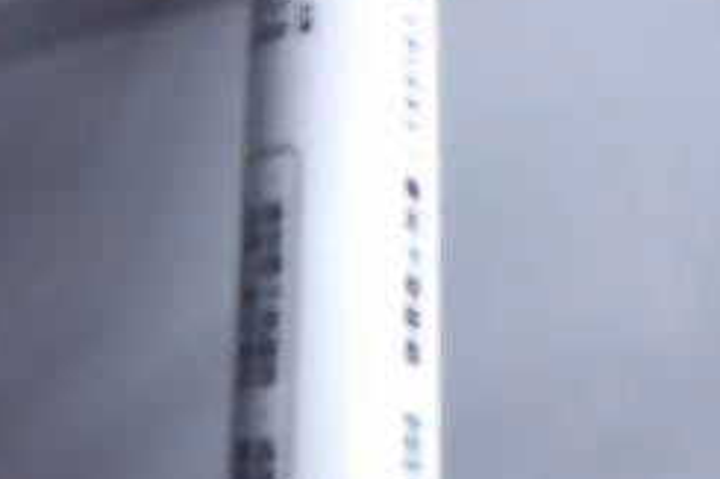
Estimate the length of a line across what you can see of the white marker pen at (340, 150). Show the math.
Real span ≈ 1.5 cm
Opposite edges: (247, 146), (438, 156)
Span in pixels = √((438 - 247)² + (156 - 146)²) = 191 px
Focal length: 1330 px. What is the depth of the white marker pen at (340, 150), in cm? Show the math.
Distance from the camera = focal length · real span / span in pixels = 1330 · 1.5 / 191 = 10.4 cm
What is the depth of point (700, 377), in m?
0.19
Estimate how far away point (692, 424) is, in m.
0.19
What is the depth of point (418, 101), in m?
0.10
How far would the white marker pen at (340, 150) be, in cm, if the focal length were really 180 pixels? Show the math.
Distance from the camera = focal length · real span / span in pixels = 180 · 1.5 / 191 = 1.4 cm
